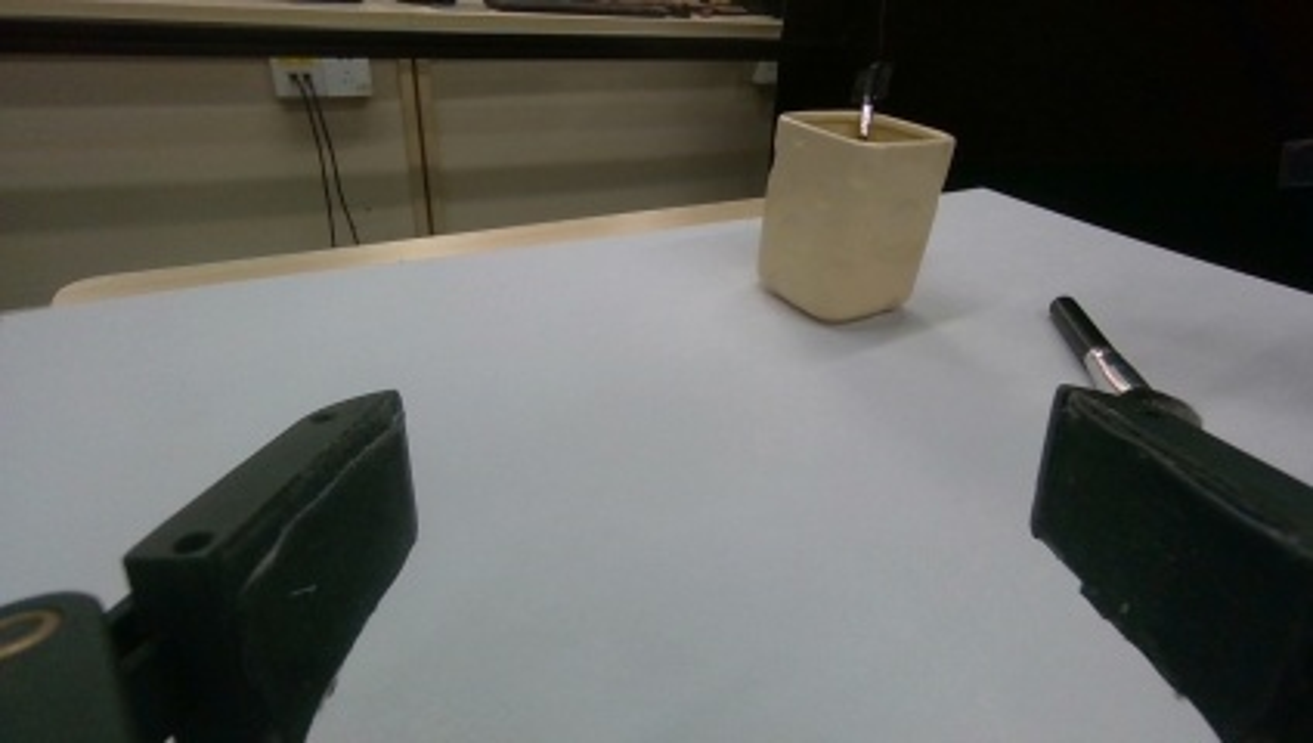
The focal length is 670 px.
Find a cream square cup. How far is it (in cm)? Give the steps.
Position in the image: (850, 215)
Endpoints: (834, 319), (865, 139)
Size in the image = sqrt((865 - 834)**2 + (319 - 139)**2) = 183 px
Actual size ~ 10.3 cm
Distance from the camera = focal length * actual size / size in the image = 670 * 10.3 / 183 = 37.7 cm
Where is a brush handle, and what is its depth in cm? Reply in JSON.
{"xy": [1094, 351], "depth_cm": 37.4}
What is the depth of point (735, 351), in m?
0.371
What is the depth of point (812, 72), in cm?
138.8
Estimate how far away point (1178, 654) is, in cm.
7.1
